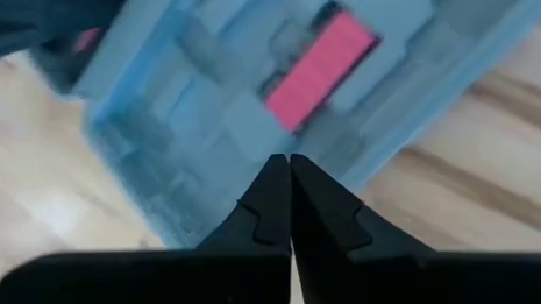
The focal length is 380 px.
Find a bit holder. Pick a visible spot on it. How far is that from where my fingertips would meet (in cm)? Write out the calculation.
Where the fingertips would meet: pixel (296, 175), depth ≈ 10.9 cm
Bit holder: pixel (320, 70), depth ≈ 15.5 cm
Ahead = object depth − fingertip depth = 15.5 − 10.9 = 4.6 cm
Right of the fingertips ≈ 1.4 cm
Down from the fingertips ≈ -3.5 cm
Straight-line distance = √(ahead² + right² + down²) = √(4.6² + 1.4² + (-3.5)²) = 5.9 cm
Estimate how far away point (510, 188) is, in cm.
13.5
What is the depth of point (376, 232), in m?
0.064
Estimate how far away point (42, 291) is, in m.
0.035
